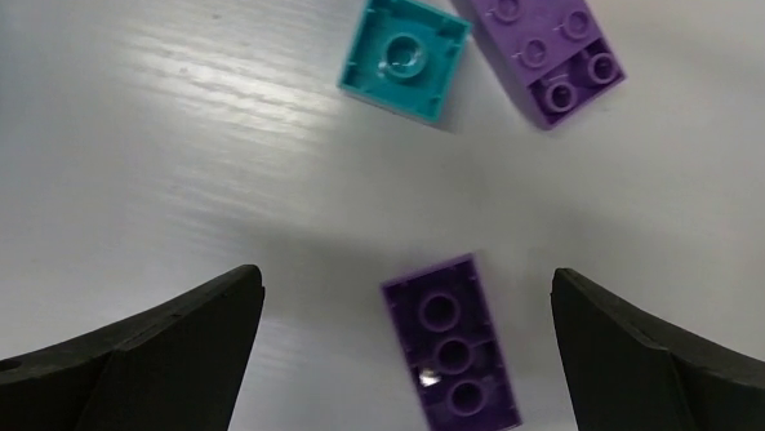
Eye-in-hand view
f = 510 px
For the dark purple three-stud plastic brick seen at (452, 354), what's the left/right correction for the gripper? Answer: 0.015 metres to the right, more or less.
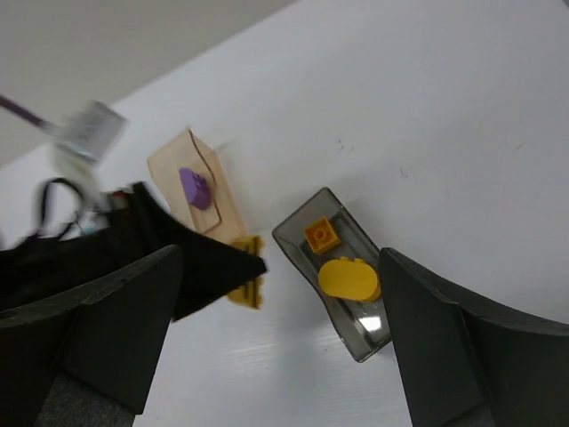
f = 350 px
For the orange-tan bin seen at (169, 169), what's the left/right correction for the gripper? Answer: 0.184 metres to the left, more or less.
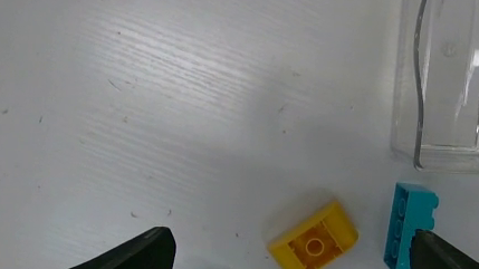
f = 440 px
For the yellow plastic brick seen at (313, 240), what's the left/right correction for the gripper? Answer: 0.014 metres to the right, more or less.
